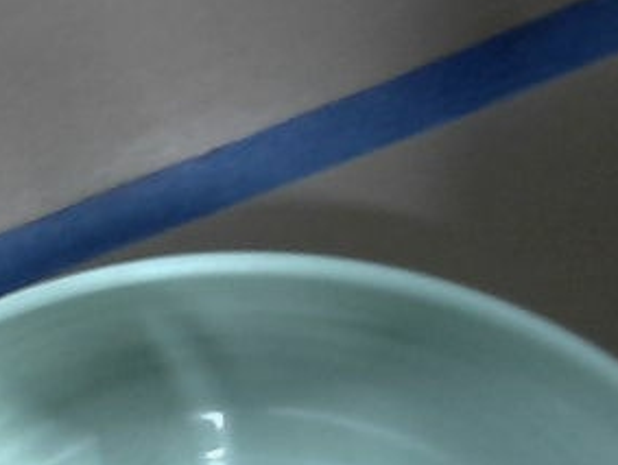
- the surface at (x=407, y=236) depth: 173 mm
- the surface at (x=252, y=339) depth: 164 mm
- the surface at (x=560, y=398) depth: 159 mm
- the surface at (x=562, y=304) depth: 174 mm
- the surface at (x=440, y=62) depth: 170 mm
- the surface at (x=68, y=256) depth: 175 mm
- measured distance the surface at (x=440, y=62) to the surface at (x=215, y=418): 70 mm
